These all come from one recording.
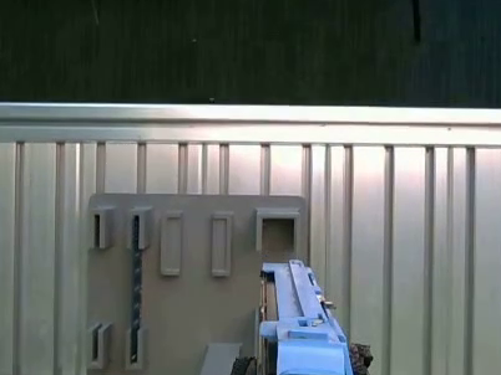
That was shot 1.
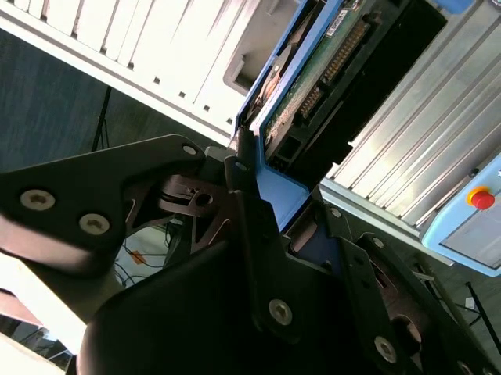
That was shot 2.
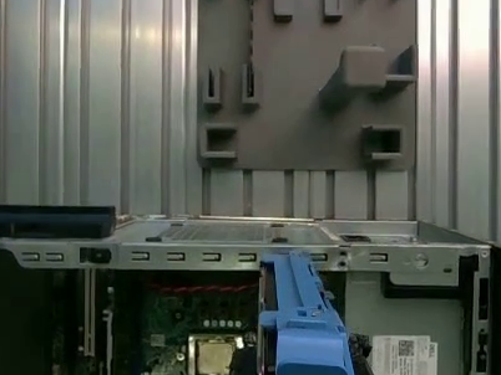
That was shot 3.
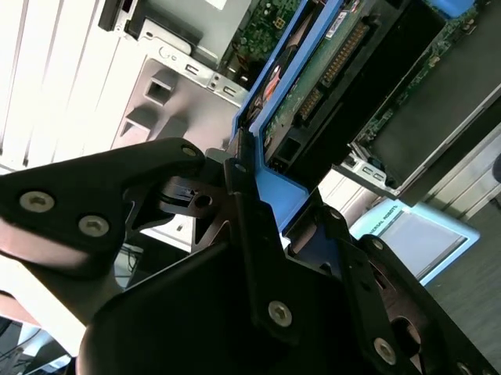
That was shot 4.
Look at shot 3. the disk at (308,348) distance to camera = 12.8 cm
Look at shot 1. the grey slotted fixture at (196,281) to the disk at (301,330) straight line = 33.0 cm
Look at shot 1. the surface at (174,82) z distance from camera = 129.1 cm
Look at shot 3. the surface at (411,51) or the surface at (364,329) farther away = The surface at (411,51)
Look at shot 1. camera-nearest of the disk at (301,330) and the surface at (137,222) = The disk at (301,330)
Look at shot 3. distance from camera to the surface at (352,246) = 30.5 cm
